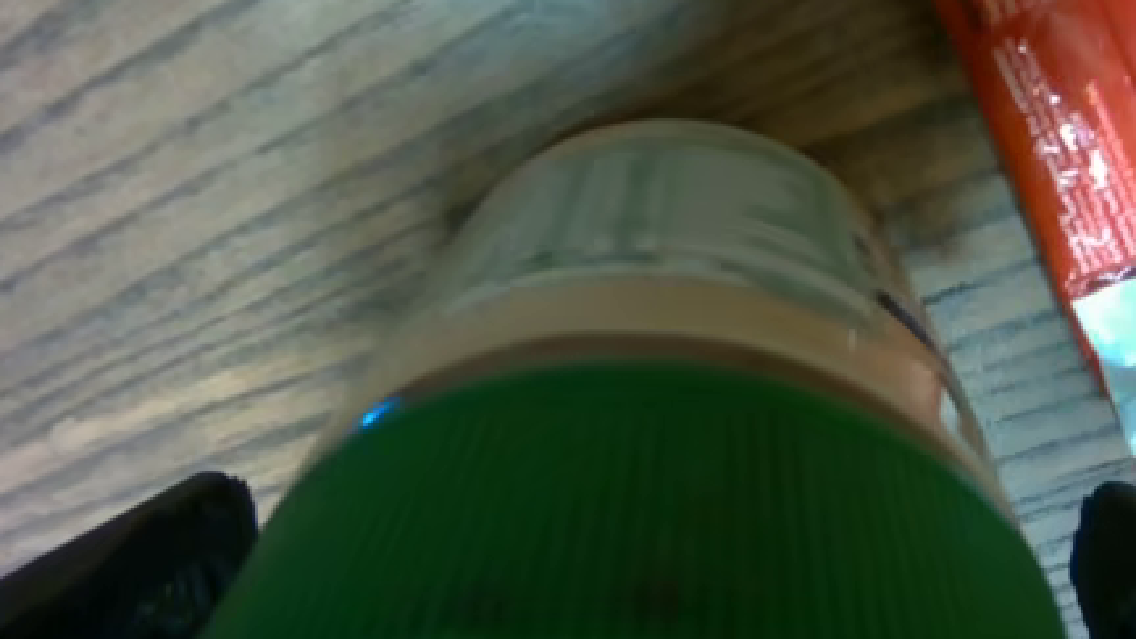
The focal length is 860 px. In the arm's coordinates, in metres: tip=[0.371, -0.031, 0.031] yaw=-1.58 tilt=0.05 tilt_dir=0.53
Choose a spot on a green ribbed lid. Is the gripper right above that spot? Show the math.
Green ribbed lid: pixel (635, 519)
Where the gripper would land: (677, 344)
Gap right in the picture ≈ -0.001 m
Gap up in the picture ≈ 0.029 m, ignoring height (the point only appears below the landing spot because of the viewpoint)
Picture right, in the arm's axes = (cos(yaw), sin(yaw)) = (cos(-1.58), sin(-1.58)) = (-0.009, -1.000)
Picture up, in the arm's axes = (-sin(yaw), cos(yaw)) = (1.000, -0.009)
Move = gap right * picture right + gap up * picture up = -0.001 * (-0.009, -1.000) + 0.029 * (1.000, -0.009) = (0.029, 0.001) m
Goal = tip + move = (0.371, -0.031) + (0.029, 0.001) = (0.400, -0.030) m
Length of the move = sqrt(0.029^2 + 0.001^2) = 0.029 m
Lined up (within 0.02 m)? 0.029 >= 0.02, so no
